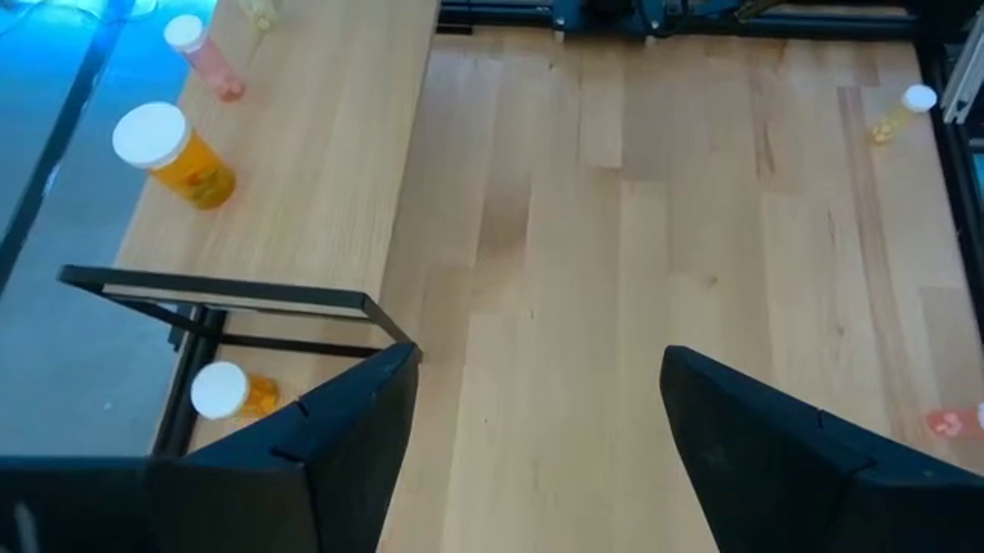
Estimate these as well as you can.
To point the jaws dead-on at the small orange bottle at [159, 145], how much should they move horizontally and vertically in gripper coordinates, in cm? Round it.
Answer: 23 cm left, 3 cm up.
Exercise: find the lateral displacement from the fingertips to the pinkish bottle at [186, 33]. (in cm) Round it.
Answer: 23 cm left.
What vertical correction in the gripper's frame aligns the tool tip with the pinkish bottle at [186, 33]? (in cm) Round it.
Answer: 10 cm up.
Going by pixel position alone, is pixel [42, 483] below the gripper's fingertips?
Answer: Yes.
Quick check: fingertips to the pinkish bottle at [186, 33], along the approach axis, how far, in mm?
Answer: About 290 mm.
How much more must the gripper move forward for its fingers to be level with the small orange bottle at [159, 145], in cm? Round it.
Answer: About 23 cm.
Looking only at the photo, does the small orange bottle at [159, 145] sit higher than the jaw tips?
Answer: Yes.
